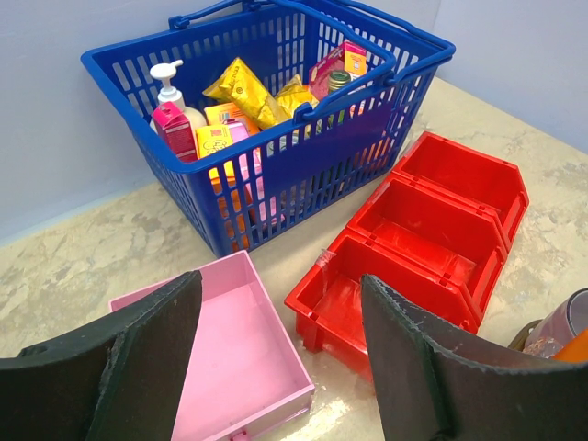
Question: Depth estimate for pixel x=163, y=360, please. No need to be exact. Say it as you would aloud.
Answer: ten centimetres

Question: what is distance between pixel x=506, y=222 and pixel x=84, y=70
No need to be exact. Say it as you would aloud.
Answer: fifty-nine centimetres

Question: Depth estimate for pixel x=242, y=52, please. No need to be exact. Say it as you would aloud.
Answer: fifty-six centimetres

Question: distance from camera to pixel x=506, y=222? No need to be exact. Say it as you would aloud.
Answer: forty-seven centimetres

Question: Looking at this photo, what's the depth of pixel x=464, y=223? No need to be exact. Say it as you would aloud.
Answer: forty-five centimetres

Question: I'd like the distance from the camera to pixel x=84, y=70. No need to be exact. Say it as you would aloud.
Answer: forty-five centimetres

